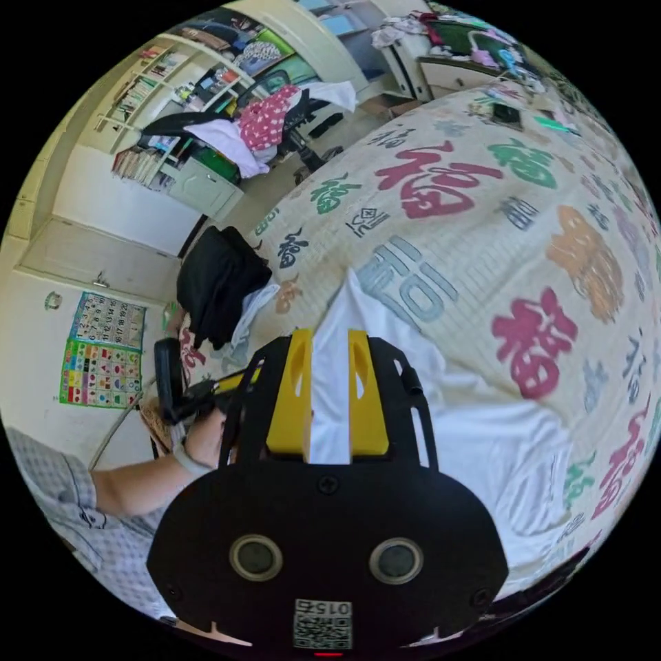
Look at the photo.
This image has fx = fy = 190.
direct distance the surface at (364, 345)–the surface at (299, 278) = 25.9 cm.
3D distance between the surface at (498, 319) and the surface at (337, 235) = 27.2 cm.
farther from camera (the surface at (250, 336) vs the surface at (364, 345)) = The surface at (250, 336).
measured distance the surface at (242, 366) to the surface at (306, 283) = 22.0 cm.
